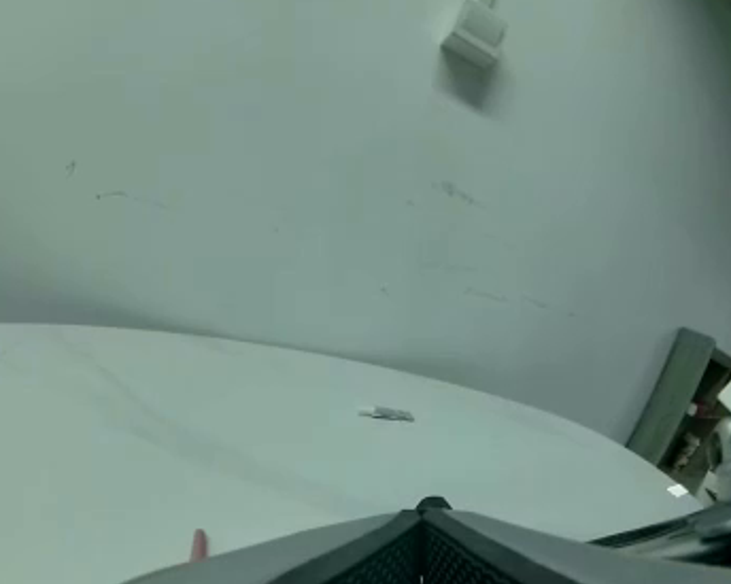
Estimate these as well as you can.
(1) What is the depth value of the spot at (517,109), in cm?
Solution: The depth is 53.0 centimetres.
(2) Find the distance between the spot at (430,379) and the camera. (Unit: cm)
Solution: It's 54.0 centimetres away.
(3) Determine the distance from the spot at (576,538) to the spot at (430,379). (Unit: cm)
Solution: Looks like 35.7 centimetres.
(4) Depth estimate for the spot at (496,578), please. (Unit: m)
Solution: About 0.051 metres.
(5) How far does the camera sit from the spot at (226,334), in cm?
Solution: The camera is 50.1 centimetres from the spot at (226,334).
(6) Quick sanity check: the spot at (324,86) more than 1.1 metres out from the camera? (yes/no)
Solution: No
